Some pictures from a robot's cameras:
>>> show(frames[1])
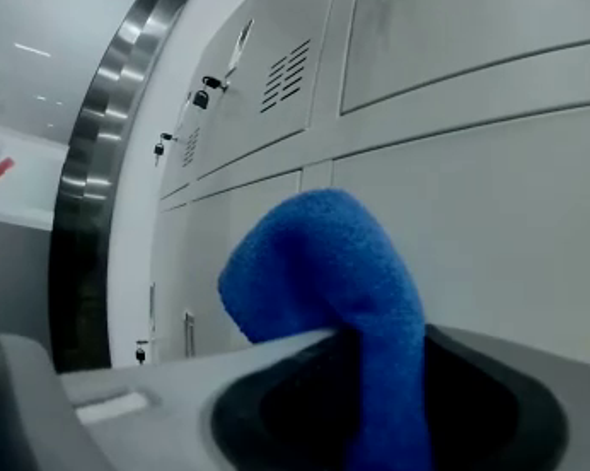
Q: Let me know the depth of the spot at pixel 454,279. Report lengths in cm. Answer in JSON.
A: {"answer_cm": 9}
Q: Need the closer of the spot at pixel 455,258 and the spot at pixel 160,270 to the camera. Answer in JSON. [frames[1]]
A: {"answer": "spot at pixel 455,258"}
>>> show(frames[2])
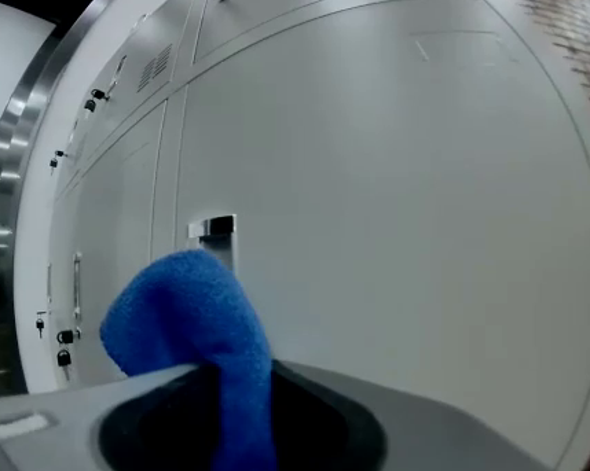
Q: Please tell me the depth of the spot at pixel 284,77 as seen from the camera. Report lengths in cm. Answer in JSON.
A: {"answer_cm": 13}
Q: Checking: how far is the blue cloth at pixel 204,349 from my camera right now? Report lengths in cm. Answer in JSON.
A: {"answer_cm": 8}
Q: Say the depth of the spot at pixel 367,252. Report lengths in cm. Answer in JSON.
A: {"answer_cm": 10}
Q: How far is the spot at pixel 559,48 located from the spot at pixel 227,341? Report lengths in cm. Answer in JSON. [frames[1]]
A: {"answer_cm": 33}
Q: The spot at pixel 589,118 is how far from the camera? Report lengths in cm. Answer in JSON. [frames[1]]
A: {"answer_cm": 5}
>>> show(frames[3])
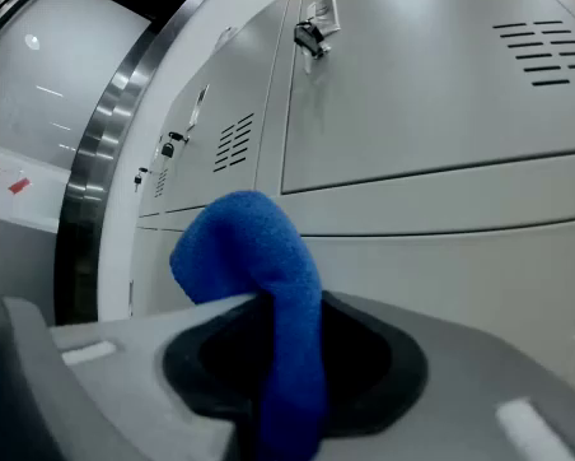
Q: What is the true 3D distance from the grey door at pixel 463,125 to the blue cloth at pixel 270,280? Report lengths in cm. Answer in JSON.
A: {"answer_cm": 13}
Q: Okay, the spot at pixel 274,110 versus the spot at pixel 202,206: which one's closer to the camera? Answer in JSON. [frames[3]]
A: {"answer": "spot at pixel 274,110"}
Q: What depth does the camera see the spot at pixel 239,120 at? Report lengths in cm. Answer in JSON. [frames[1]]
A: {"answer_cm": 30}
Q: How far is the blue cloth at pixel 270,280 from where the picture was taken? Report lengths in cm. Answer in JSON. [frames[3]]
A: {"answer_cm": 10}
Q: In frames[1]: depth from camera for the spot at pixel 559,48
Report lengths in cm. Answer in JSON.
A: {"answer_cm": 5}
